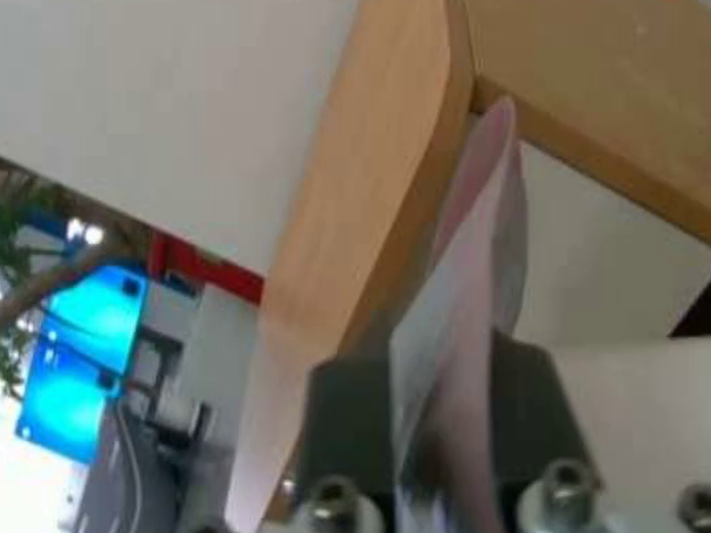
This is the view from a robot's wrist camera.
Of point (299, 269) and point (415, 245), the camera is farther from point (299, 269).
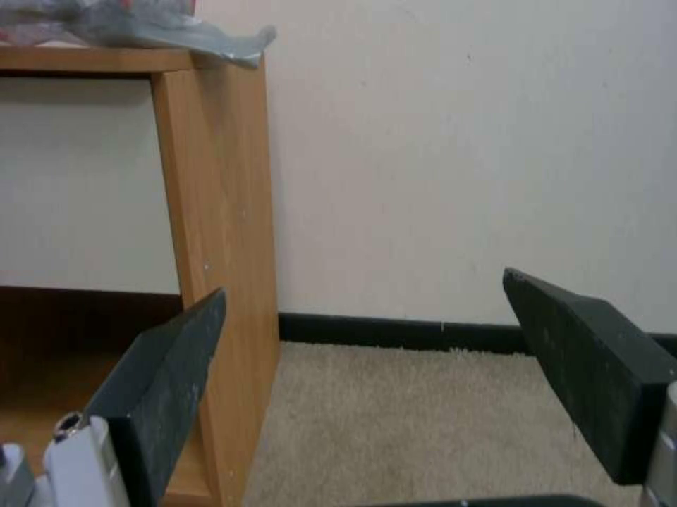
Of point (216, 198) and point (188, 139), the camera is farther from point (216, 198).
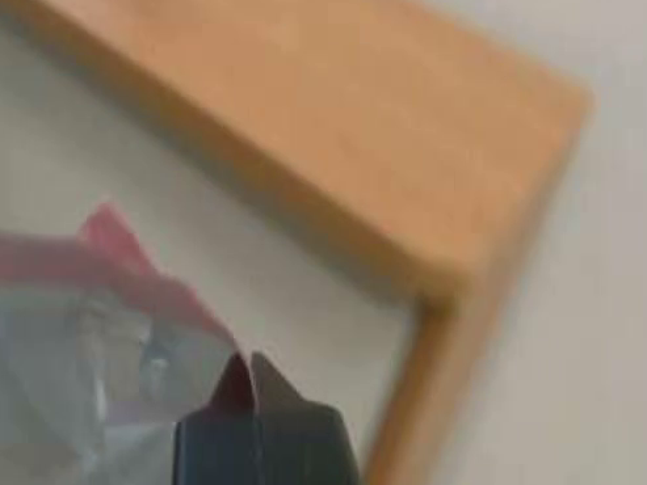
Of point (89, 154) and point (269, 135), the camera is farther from point (89, 154).
